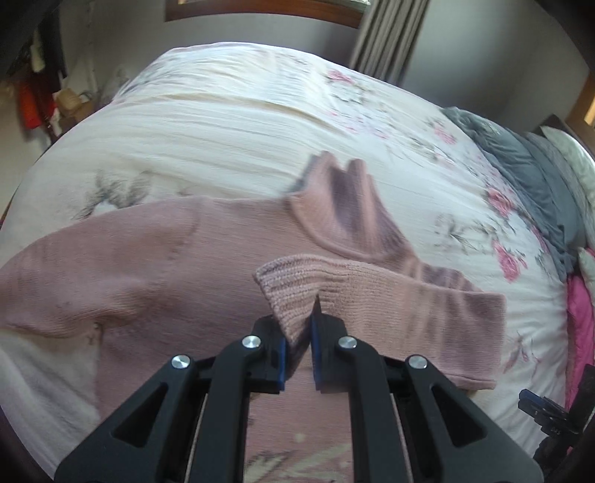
1. From the camera's point of view, is the spot at x=271, y=192 or the white floral bedspread seen at x=223, y=123 farther away?
The white floral bedspread seen at x=223, y=123.
2. camera to the spot at x=367, y=139 distance pls
About 42.6 centimetres.
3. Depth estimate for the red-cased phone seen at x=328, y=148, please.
No red-cased phone in view.
4. Roughly how far is the spot at x=447, y=134 from the pink knitted sweater seen at x=123, y=268 in the actual scene?
About 91.1 centimetres.
